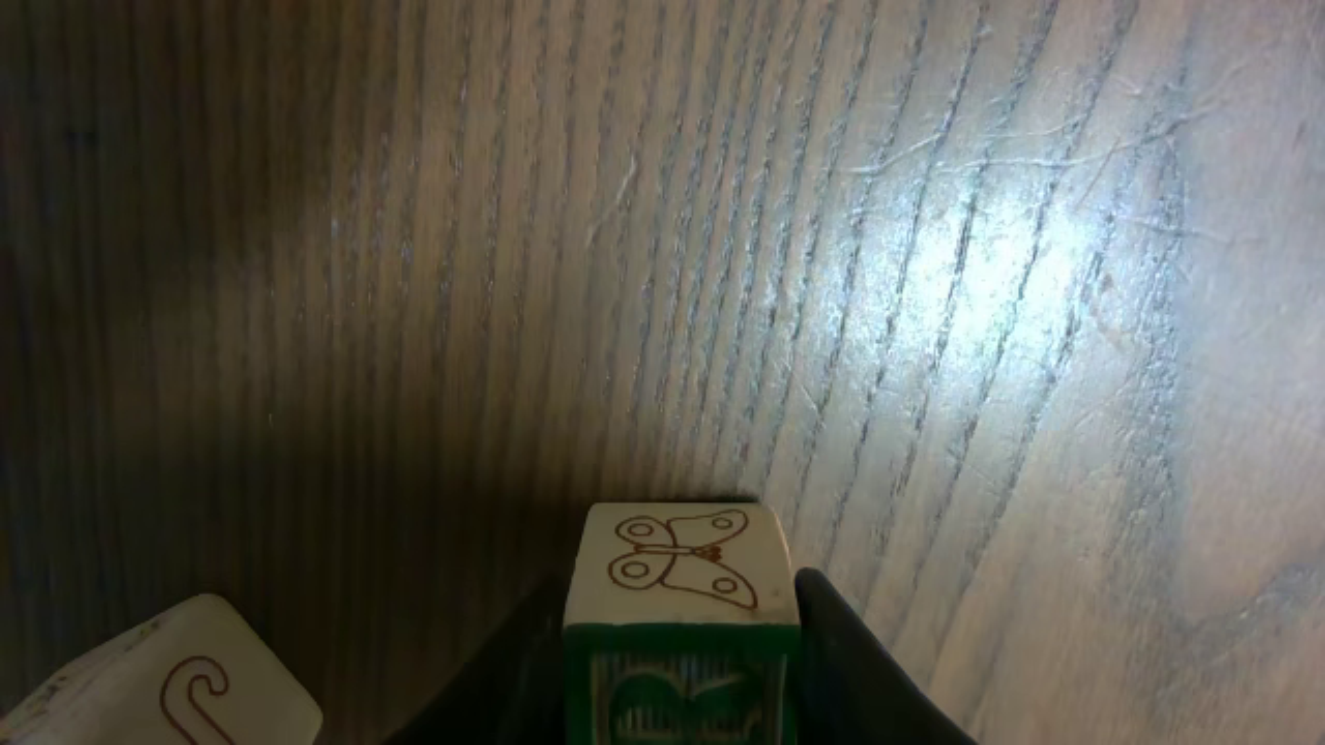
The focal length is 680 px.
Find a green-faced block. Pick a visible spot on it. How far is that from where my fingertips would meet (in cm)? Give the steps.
Where the fingertips would meet: at (661, 610), depth ~ 9.5 cm
Green-faced block: at (684, 621), depth ~ 7.5 cm
Ahead = object depth - fingertip depth = 7.5 - 9.5 = -2.0 cm
Right of the fingertips ~ 0.3 cm
Down from the fingertips ~ -0.6 cm
Total distance = sqrt(ahead**2 + right**2 + down**2) = sqrt((-2.0)**2 + 0.3**2 + (-0.6)**2) = 2.1 cm
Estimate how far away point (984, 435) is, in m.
0.107
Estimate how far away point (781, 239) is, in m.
0.096
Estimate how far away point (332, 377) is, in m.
0.096
